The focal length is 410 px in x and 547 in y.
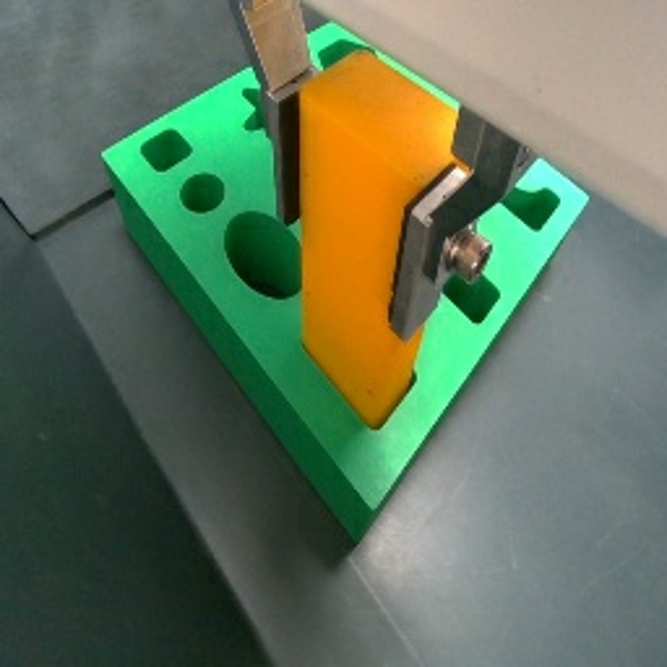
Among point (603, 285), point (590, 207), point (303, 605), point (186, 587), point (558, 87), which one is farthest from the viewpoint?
point (590, 207)

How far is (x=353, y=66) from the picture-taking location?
0.427ft

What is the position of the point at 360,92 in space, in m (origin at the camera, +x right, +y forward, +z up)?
(0.011, 0.124, 0.056)

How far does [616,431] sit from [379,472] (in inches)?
7.12

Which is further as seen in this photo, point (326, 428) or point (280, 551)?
point (280, 551)

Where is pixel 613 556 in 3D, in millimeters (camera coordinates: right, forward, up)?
(161, 225, -92)

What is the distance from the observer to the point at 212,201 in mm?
262

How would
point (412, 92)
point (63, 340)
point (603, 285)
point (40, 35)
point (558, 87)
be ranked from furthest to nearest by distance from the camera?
point (603, 285) → point (40, 35) → point (63, 340) → point (412, 92) → point (558, 87)

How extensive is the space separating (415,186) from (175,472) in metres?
0.178

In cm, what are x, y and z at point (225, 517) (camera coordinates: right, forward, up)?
(-5.3, 21.6, -7.2)

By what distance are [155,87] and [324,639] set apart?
1.021ft

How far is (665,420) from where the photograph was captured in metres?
0.265

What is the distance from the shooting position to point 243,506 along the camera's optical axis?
219mm

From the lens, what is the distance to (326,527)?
0.716 feet

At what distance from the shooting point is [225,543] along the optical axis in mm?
210

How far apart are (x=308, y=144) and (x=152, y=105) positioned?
24.1 cm

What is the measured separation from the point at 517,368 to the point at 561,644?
0.401 ft

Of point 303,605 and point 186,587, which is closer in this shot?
point 186,587

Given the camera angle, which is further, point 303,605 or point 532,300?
point 532,300

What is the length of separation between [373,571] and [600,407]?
0.571ft

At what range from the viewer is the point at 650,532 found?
0.763 ft

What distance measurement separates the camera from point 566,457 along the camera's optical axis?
0.815 ft

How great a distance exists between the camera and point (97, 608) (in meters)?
0.168
